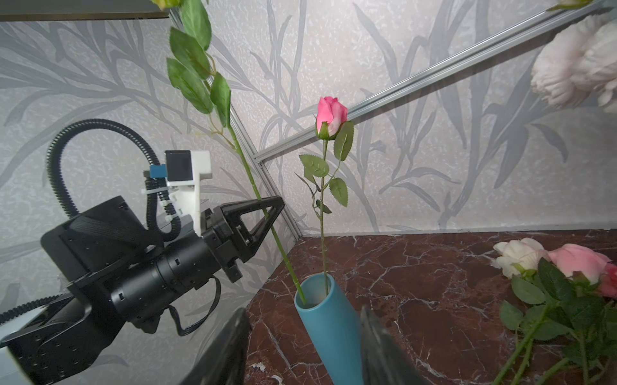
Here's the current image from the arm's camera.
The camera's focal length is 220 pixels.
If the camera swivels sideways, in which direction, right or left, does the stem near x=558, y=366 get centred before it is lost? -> right
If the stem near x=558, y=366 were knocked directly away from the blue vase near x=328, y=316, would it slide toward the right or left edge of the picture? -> right
